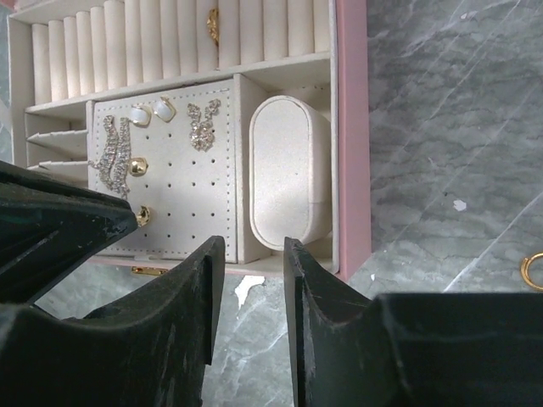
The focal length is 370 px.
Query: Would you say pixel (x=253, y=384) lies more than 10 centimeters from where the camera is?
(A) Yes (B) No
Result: (A) Yes
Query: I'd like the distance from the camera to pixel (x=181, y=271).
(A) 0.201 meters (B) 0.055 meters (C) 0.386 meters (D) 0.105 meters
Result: (D) 0.105 meters
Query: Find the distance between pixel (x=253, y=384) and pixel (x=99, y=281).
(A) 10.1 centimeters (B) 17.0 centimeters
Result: (B) 17.0 centimeters
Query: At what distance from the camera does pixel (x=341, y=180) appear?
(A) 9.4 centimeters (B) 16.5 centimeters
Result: (B) 16.5 centimeters
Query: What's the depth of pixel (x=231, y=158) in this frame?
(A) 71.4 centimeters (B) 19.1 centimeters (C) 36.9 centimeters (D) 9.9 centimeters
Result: (B) 19.1 centimeters
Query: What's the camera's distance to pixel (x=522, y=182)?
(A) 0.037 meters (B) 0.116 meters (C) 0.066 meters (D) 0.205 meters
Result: (D) 0.205 meters
